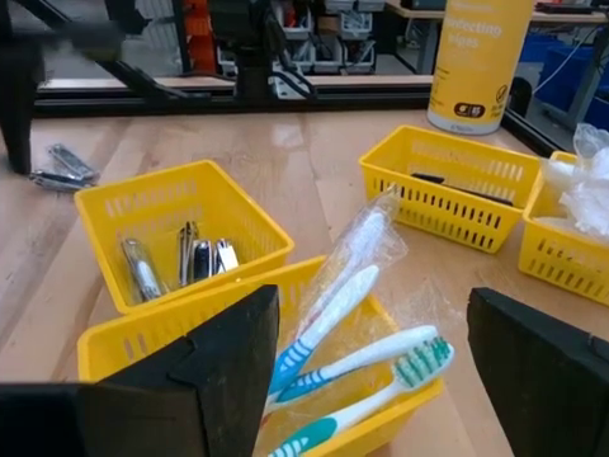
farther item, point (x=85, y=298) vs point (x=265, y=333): Point (x=85, y=298)
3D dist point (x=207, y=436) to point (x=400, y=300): 27.3 cm
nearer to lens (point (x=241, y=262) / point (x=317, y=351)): Point (x=317, y=351)
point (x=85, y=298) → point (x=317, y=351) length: 19.9 cm
